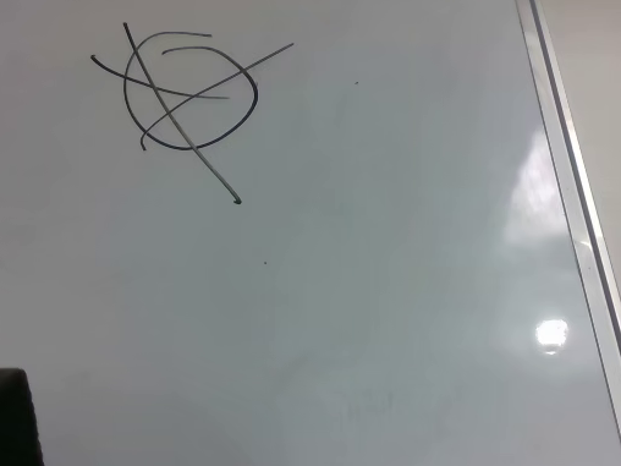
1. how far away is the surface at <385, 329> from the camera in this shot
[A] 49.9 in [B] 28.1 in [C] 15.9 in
C
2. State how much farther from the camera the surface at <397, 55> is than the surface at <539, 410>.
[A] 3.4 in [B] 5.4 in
B
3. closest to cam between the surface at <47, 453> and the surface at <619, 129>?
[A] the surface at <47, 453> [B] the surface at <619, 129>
A
